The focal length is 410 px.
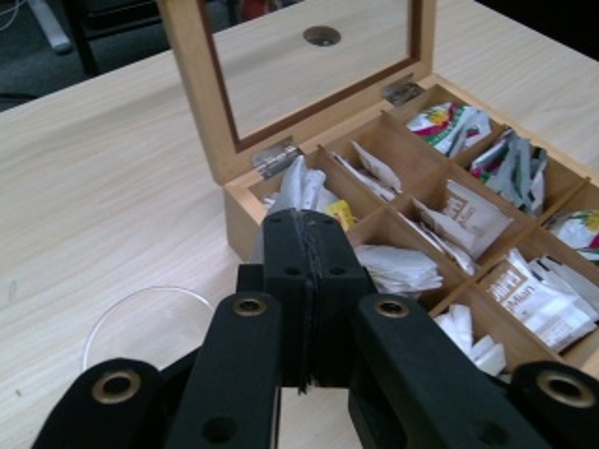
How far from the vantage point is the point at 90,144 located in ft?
1.287

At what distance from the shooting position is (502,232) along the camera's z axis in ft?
0.969

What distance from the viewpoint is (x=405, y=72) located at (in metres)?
0.355

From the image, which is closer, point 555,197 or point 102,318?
point 102,318

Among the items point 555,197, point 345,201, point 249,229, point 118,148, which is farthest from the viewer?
point 118,148

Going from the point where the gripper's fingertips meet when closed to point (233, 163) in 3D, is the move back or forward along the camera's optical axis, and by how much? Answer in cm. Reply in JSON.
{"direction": "forward", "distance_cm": 16.7}

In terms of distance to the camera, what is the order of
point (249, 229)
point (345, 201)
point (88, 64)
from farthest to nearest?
point (88, 64), point (345, 201), point (249, 229)

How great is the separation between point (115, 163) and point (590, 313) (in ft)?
1.301

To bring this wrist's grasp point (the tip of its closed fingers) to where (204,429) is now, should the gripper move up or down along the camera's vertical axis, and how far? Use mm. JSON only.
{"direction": "down", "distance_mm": 17}

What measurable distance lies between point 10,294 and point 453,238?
13.15 inches

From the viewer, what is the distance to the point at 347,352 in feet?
0.277

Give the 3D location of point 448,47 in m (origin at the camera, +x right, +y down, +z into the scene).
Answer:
(0.189, -0.226, 0.536)

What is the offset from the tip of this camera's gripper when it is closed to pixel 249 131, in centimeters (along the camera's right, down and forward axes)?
(-3.5, -7.2, 16.8)

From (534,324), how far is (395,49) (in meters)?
0.236

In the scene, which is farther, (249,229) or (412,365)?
(249,229)

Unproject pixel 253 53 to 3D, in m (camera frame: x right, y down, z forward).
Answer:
(-0.032, -0.119, 0.281)

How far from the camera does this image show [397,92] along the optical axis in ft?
1.166

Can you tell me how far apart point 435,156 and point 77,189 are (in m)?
0.310

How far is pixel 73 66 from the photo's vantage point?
1.449 m

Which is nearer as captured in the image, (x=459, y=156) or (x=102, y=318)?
(x=102, y=318)

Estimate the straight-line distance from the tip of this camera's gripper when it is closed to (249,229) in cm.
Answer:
17.1

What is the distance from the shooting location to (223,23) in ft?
0.876

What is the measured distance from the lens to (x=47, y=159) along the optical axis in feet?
1.233

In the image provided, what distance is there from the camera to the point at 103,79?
1.484 ft

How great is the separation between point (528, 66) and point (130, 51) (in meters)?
1.398

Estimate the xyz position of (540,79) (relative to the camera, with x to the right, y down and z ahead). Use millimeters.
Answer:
(285, -173, 509)

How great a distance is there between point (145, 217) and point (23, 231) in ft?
0.341
